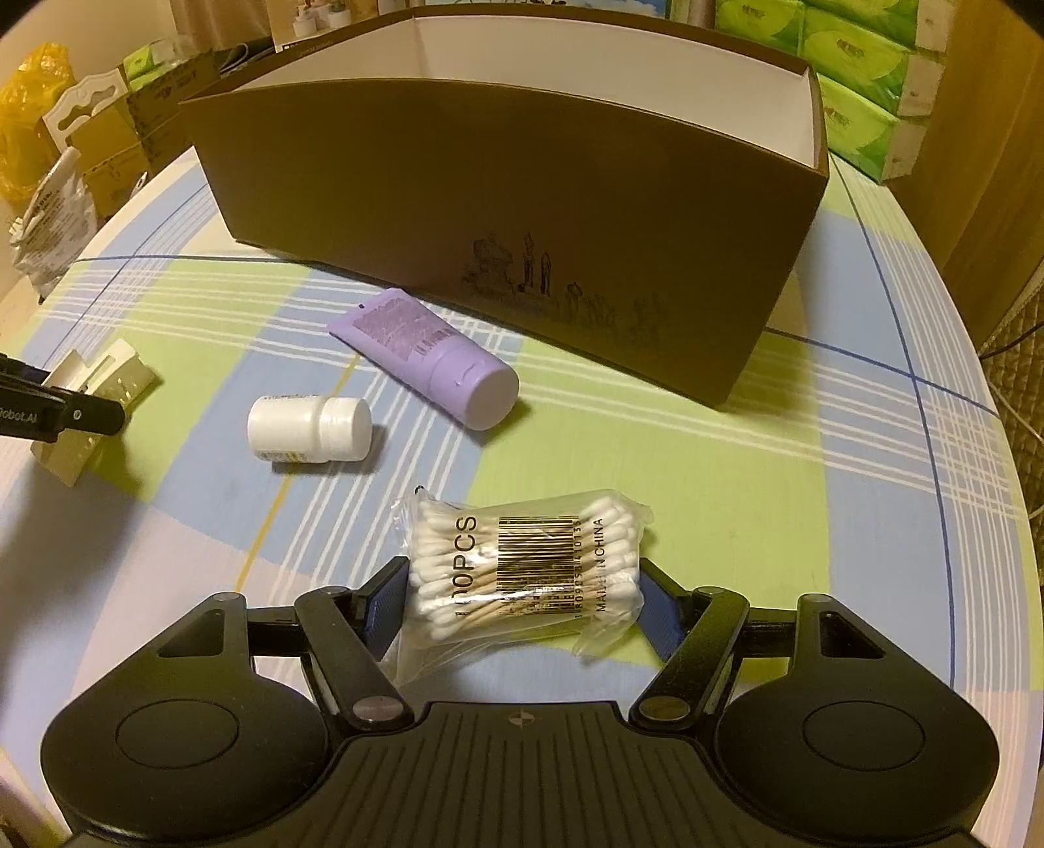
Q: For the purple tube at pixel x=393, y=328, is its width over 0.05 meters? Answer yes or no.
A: No
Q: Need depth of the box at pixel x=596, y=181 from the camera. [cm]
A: Close to 14.3 centimeters.
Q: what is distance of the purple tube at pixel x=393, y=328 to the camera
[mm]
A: The purple tube at pixel x=393, y=328 sits about 207 millimeters away.
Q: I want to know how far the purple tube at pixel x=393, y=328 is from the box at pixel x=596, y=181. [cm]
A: It's about 10.9 centimeters.
